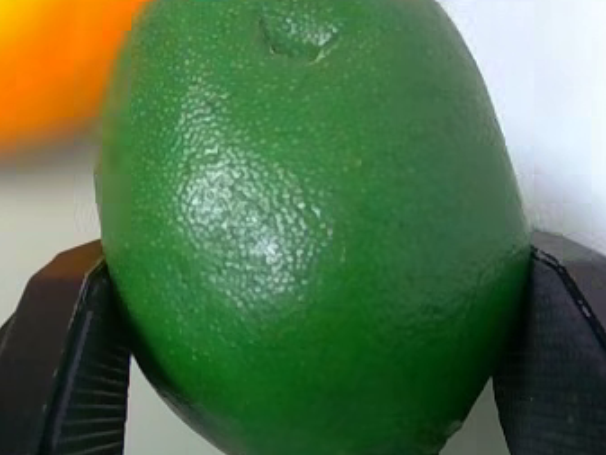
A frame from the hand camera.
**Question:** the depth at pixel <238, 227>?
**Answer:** 0.071 m

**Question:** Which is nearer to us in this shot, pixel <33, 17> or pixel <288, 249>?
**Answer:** pixel <288, 249>

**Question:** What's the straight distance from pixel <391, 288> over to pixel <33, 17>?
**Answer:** 0.109 m

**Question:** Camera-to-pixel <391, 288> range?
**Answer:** 0.070 m

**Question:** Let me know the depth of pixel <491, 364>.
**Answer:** 0.083 m

